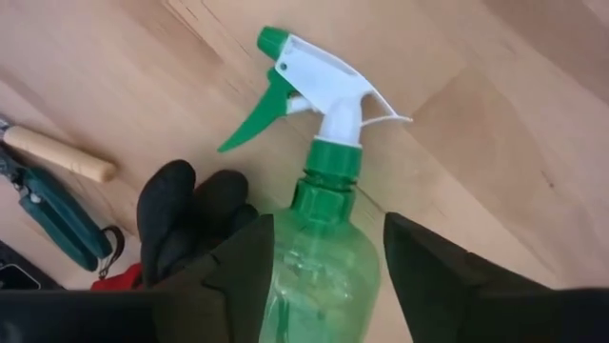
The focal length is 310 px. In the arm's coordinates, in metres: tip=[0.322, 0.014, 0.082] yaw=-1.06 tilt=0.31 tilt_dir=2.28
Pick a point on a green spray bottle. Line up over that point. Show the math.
Green spray bottle: pixel (326, 274)
Going straight down, the gripper lands at: (356, 165)
Error right in the image ≈ -0.008 m
Error up in the image ≈ -0.048 m
Image right, in the arm's axes = (cos(yaw), sin(yaw)) = (cos(-1.06), sin(-1.06)) = (0.489, -0.872)
Image up, in the arm's axes = (-sin(yaw), cos(yaw)) = (0.872, 0.489)
Move = error right * image right + error up * image up = -0.008 * (0.489, -0.872) + (-0.048) * (0.872, 0.489) = (-0.046, -0.016) m
Goal = tip + move = (0.322, 0.014) + (-0.046, -0.016) = (0.276, -0.002) m
Distance to move = sqrt((-0.046)^2 + (-0.016)^2) = 0.049 m
Lined up to begin with (within 0.02 m)? 0.049 >= 0.02, so no
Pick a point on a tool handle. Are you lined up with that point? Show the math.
Tool handle: pixel (22, 138)
Going straight down, the gripper lands at: (356, 165)
Error right in the image ≈ -0.262 m
Error up in the image ≈ -0.012 m (as if seen from straight overhead; perspective puts the point's pixel above the landing spot)
Image right, in the arm's axes = (cos(yaw), sin(yaw)) = (cos(-1.06), sin(-1.06)) = (0.489, -0.872)
Image up, in the arm's axes = (-sin(yaw), cos(yaw)) = (0.872, 0.489)
Move = error right * image right + error up * image up = -0.262 * (0.489, -0.872) + (-0.012) * (0.872, 0.489) = (-0.139, 0.223) m
Goal = tip + move = (0.322, 0.014) + (-0.139, 0.223) = (0.183, 0.237) m
Distance to move = sqrt((-0.139)^2 + 0.223^2) = 0.263 m
Lined up (within 0.02 m)? 0.263 >= 0.02, so no
